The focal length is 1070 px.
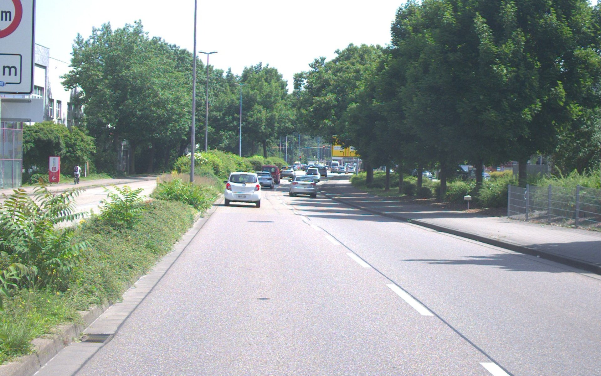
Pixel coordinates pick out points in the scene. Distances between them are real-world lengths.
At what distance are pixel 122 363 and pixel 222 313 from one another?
3151 mm

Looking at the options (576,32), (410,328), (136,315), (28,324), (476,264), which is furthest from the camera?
(576,32)

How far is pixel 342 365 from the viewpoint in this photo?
8.68 m

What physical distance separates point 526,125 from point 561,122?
113 inches

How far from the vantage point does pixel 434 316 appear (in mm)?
11576

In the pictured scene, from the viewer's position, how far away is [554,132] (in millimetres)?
38272

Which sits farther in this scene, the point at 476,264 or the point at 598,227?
the point at 598,227

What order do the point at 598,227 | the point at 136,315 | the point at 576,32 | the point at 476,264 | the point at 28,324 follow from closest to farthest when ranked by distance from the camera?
the point at 28,324
the point at 136,315
the point at 476,264
the point at 598,227
the point at 576,32

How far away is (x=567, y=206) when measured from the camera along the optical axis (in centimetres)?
3140

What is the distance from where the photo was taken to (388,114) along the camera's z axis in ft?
185

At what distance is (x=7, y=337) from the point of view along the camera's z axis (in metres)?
8.28

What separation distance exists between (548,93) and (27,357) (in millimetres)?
31626

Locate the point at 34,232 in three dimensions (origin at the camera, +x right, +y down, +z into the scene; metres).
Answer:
(-2.98, 0.54, 12.12)

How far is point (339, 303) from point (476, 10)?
27.1 metres

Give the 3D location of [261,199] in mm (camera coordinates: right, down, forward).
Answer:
(-1621, 658, 46692)

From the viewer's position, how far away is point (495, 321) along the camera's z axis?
11277 mm

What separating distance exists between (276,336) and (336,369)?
1793mm

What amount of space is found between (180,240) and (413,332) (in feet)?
33.4

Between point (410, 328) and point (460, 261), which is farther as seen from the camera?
point (460, 261)

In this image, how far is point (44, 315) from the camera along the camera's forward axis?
8.69 m

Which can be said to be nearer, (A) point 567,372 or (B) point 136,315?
(A) point 567,372

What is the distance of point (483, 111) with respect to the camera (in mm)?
37726

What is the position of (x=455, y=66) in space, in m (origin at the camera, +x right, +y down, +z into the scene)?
(5.64, -4.20, 38.58)
